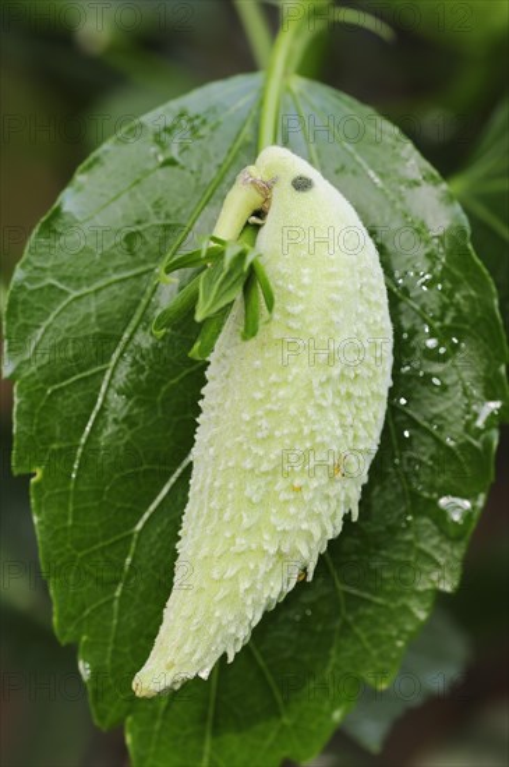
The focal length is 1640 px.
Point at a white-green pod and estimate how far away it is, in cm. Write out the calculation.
Position in the image: (280, 423)
Endpoints: (205, 674), (339, 193)
Size in the image = √((339 - 205)² + (674 - 193)²) = 499 px
True size ≈ 9.0 cm
Depth = focal length × true size / size in the image = 1640 × 9.0 / 499 = 29.6 cm
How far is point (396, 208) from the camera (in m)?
0.34
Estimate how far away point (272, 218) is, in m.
0.30
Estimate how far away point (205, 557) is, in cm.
29.6
